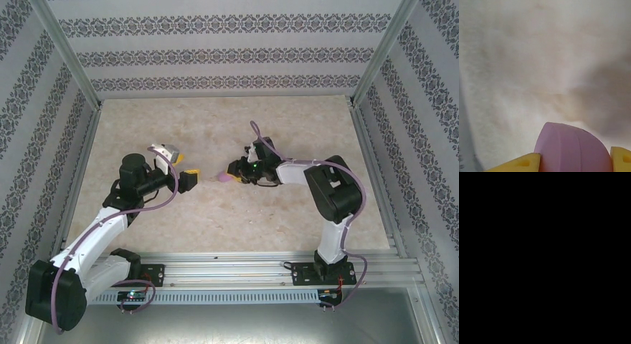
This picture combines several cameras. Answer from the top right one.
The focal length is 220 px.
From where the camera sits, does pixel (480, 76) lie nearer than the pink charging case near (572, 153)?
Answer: nope
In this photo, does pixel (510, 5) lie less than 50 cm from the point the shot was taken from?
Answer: yep
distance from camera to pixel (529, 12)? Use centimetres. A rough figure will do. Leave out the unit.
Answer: 18
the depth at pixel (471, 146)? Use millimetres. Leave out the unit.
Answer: 718
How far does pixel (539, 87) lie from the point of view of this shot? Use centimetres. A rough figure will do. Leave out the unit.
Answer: 19
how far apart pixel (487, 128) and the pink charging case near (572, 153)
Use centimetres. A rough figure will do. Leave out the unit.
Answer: 38
